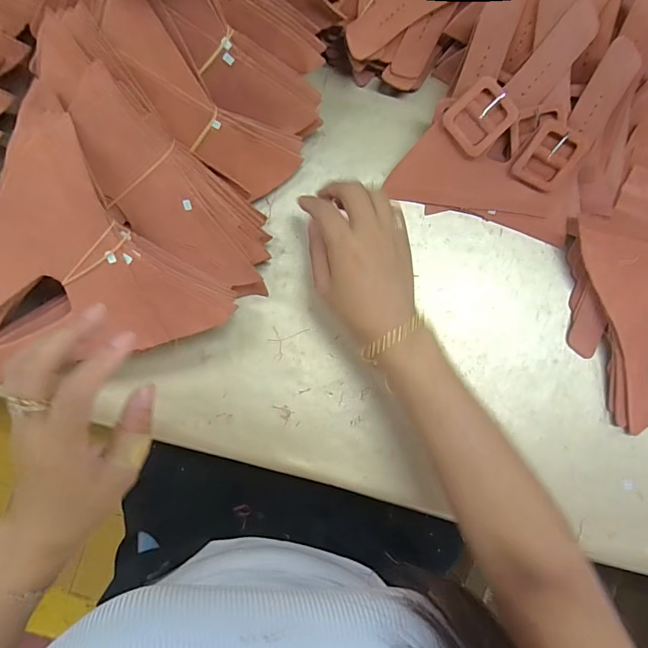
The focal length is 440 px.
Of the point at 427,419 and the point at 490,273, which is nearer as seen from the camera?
the point at 427,419

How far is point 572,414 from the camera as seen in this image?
416mm

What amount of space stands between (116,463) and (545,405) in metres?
0.368

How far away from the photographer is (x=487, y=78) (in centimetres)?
37.7

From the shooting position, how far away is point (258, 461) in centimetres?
40.3

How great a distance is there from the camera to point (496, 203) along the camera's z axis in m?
0.421

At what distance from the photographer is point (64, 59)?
0.290m

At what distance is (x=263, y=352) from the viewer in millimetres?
411

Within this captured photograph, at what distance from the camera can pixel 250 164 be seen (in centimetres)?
38.0

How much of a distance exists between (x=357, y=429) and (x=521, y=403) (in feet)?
0.519

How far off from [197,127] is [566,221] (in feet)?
1.122

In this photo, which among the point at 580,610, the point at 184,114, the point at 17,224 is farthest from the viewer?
the point at 184,114

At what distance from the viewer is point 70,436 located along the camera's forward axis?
0.831 feet

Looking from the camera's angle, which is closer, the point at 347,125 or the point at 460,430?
the point at 460,430

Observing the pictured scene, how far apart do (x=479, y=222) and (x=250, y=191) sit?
21.8 cm

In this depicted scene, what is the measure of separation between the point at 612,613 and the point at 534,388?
0.192 metres

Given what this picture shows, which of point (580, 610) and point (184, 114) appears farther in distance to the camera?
point (184, 114)

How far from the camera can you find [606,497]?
1.358ft

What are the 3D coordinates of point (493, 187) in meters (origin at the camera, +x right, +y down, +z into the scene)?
(0.158, -0.128, 0.413)

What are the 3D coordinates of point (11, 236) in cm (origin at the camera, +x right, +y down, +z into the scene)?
(-21.3, -5.9, 31.2)

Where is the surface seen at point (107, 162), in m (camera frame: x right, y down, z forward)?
(-0.148, -0.110, 0.313)

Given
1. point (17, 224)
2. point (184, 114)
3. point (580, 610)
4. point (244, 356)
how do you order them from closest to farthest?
point (580, 610) < point (17, 224) < point (184, 114) < point (244, 356)

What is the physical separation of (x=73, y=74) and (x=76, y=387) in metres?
0.201
